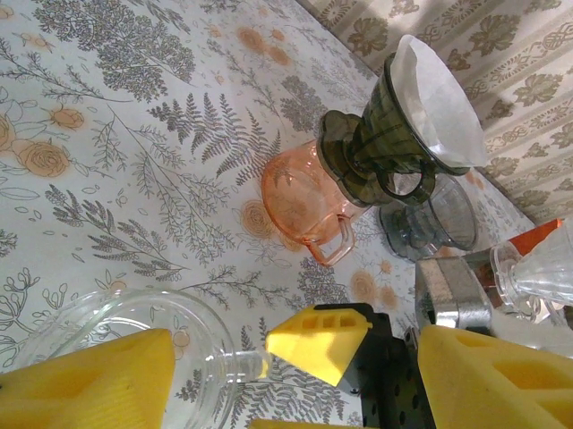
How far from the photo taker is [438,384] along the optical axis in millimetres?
83

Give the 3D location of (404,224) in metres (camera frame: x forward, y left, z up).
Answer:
(0.425, -0.140, -0.012)

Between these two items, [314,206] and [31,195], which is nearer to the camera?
[31,195]

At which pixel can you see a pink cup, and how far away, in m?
(309,201), 0.386 m

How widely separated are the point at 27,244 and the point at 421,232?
365 mm

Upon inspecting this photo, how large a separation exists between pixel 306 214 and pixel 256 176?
68mm

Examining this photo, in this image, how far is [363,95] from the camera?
0.55 metres

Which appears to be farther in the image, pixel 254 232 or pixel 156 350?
pixel 254 232

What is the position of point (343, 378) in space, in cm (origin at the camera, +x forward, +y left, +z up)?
(23.1, -3.6, -10.9)

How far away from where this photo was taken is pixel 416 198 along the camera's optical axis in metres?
0.24

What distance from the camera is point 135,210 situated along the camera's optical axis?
26.8 cm

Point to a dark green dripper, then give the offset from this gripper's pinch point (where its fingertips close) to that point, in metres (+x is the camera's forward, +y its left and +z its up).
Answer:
[394, 134], offset (0.143, -0.069, 0.089)

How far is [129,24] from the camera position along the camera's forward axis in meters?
0.33

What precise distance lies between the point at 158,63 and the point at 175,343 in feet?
0.83

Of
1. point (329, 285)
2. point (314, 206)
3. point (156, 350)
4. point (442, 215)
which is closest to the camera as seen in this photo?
point (156, 350)

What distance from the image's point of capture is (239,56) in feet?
1.32

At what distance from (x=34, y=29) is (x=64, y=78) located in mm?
45

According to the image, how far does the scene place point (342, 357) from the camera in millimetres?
221

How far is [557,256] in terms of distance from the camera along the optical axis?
34.6 centimetres
